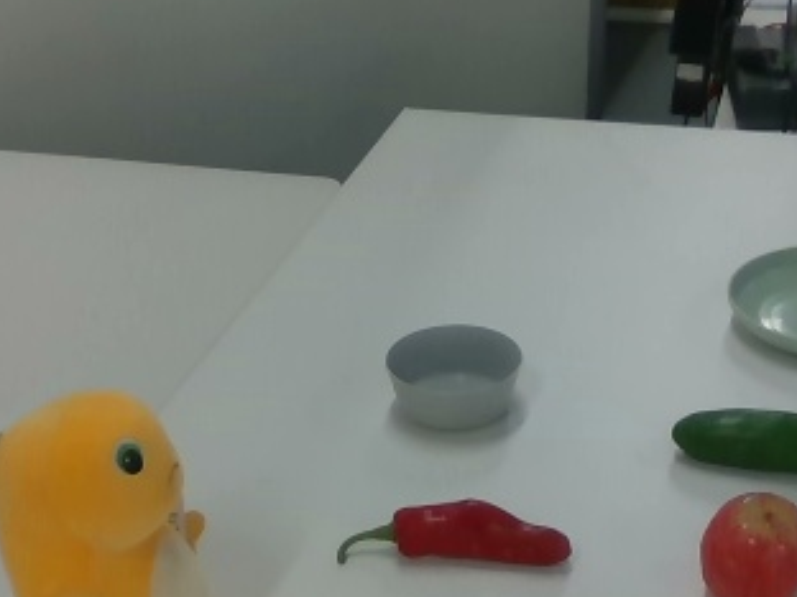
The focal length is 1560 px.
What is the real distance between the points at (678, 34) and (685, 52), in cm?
1.2
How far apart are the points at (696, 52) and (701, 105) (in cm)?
4.9
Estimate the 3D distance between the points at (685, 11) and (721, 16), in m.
0.04
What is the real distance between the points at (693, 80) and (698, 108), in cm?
2.2
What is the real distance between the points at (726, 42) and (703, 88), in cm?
9.3
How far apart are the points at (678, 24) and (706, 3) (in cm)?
2.1
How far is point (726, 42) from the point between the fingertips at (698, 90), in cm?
4.9
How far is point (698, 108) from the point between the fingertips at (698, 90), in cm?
5.1
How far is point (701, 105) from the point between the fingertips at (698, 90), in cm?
5.1
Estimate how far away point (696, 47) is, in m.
0.98
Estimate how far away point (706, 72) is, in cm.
101.2
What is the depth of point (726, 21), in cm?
99.8
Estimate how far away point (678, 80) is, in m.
1.02
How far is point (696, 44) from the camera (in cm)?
98.4
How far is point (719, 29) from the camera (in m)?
1.00
